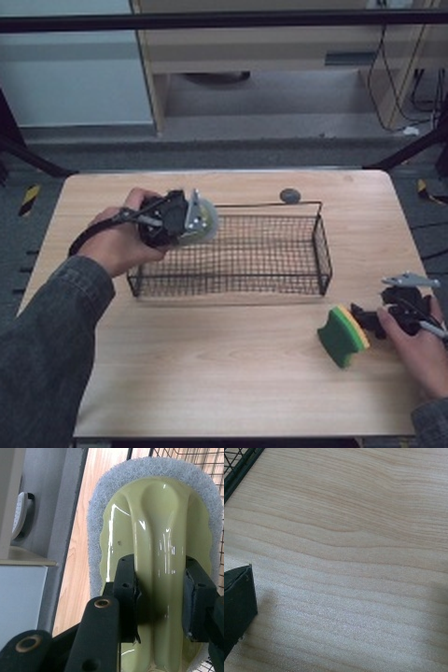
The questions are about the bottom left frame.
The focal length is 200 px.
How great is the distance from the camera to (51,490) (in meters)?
1.659

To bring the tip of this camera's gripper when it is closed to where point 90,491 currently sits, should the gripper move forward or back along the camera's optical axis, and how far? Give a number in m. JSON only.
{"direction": "forward", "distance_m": 0.273}

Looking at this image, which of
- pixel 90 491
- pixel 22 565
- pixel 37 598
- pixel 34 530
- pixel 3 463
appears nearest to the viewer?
pixel 90 491

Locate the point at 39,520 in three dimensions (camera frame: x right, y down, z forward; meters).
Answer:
(-0.591, -0.329, 1.756)

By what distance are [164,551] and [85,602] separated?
12.48 inches

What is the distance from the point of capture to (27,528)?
188.4cm

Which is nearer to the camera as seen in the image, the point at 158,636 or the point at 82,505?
the point at 158,636

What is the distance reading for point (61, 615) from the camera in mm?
431

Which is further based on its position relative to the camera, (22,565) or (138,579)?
(22,565)

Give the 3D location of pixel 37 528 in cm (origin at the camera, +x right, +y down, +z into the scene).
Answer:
(-61.1, -26.1, 177.1)

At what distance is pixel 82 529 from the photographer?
396 mm

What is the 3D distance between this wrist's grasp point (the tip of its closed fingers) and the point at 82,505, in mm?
319

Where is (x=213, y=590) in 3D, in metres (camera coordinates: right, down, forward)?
(0.038, 0.011, 0.072)

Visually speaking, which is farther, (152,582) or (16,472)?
(16,472)

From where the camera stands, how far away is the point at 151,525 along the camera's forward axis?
0.085 m

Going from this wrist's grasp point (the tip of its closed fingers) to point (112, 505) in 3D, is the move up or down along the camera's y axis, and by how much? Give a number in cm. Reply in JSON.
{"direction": "up", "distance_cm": 3.4}

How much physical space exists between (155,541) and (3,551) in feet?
4.496

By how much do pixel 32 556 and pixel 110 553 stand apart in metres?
1.605

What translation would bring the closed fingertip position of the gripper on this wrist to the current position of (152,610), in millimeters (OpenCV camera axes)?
(-5, 14, -25)

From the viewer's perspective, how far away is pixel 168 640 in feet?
0.277

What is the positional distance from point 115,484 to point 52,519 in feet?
5.284

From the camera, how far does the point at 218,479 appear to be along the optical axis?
22.6cm

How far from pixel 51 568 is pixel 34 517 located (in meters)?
0.573

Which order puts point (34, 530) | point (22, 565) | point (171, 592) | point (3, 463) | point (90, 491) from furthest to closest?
point (34, 530), point (22, 565), point (3, 463), point (90, 491), point (171, 592)

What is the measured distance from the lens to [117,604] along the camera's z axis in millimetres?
70

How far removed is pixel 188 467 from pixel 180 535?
0.126ft

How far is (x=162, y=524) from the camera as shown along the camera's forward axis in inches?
3.26
